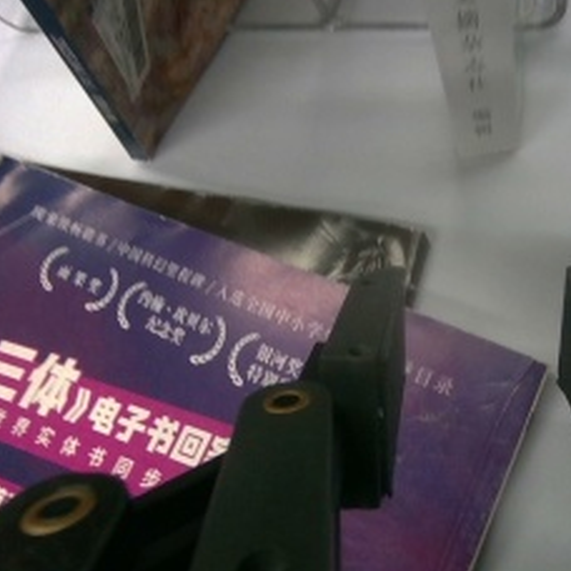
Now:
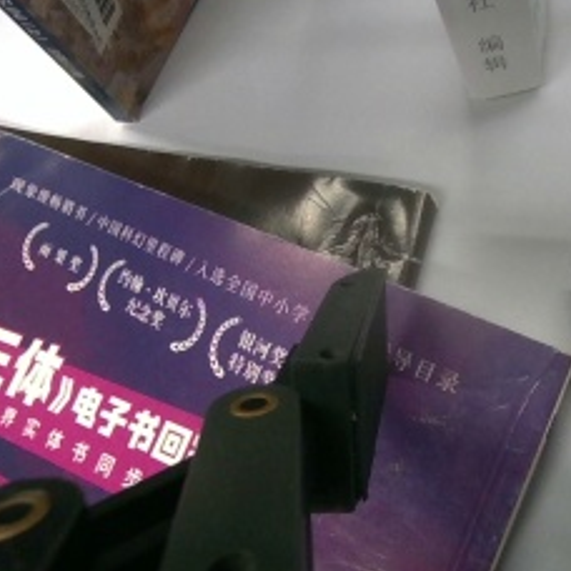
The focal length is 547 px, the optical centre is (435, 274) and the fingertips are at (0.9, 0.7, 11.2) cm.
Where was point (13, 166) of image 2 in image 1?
[37, 195]
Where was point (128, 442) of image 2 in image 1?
[147, 445]
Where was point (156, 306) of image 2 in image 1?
[176, 324]
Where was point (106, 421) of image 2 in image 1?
[124, 428]
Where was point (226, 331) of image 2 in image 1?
[245, 346]
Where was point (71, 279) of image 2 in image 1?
[90, 299]
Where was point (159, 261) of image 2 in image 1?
[179, 284]
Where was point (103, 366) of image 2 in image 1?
[123, 378]
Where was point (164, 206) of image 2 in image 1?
[184, 235]
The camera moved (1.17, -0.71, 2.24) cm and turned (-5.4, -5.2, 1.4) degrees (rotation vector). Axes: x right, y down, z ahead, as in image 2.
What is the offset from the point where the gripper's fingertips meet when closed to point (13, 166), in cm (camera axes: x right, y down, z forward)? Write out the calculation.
In image 1: (37, 195)
Lens distortion: small
Corrected for the turn = (37, 195) rotated by (5.4, 5.2, -1.4) degrees = (100, 157)
Parallax in x = 100 - 13 = 87 px
Pixels from centre = 100 - 435 = -335 px
Depth = (focal length * move right - pixels from centre * move ahead) / parallax = (547 * 1.17 - (-335) * 2.24) / 87 = (639.99 - (-750.4)) / 87 = 1390.39 / 87 = 16.0 cm
Right of the camera ~ -12.5 cm
Down from the camera ~ -3.2 cm
From the fingertips = (right, down, depth) - fingertips = (-12.5, -3.2, 16.0) - (0.9, 0.7, 11.2) = (-13.4, -3.9, 4.8) cm
Between the fingers? no
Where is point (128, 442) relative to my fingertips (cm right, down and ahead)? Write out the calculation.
In image 1: (147, 445)
Lens distortion: small
Corrected for the turn = (147, 445) rotated by (5.4, 5.2, -1.4) degrees = (217, 390)
Parallax in x = 217 - 128 = 89 px
Pixels from centre = 217 - 435 = -218 px
Depth = (focal length * move right - pixels from centre * move ahead) / parallax = (547 * 1.17 - (-218) * 2.24) / 89 = (639.99 - (-488.32)) / 89 = 1128.31 / 89 = 12.7 cm
Right of the camera = (x - centre x) * depth / focal length = (128 - 435) * 12.7 / 547 = -7.1 cm
Down from the camera = (y - centre y) * depth / focal length = (442 - 274) * 12.7 / 547 = 3.9 cm
From the fingertips = (right, down, depth) - fingertips = (-7.1, 3.9, 12.7) - (0.9, 0.7, 11.2) = (-8.0, 3.2, 1.5) cm
Between the fingers? no
